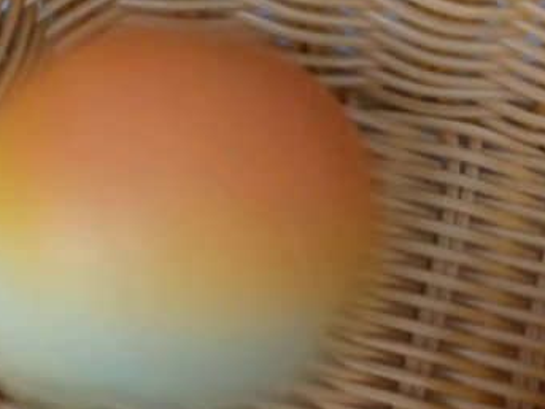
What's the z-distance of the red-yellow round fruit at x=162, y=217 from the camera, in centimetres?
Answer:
Approx. 14.7 centimetres
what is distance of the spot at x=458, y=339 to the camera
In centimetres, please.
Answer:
Approx. 21.1 centimetres
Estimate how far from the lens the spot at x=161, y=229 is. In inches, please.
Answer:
Approx. 5.8 inches
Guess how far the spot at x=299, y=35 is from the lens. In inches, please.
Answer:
Approx. 7.8 inches
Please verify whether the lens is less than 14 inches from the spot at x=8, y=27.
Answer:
Yes
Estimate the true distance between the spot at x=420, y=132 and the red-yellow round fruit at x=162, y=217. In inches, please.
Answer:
Approx. 3.4 inches
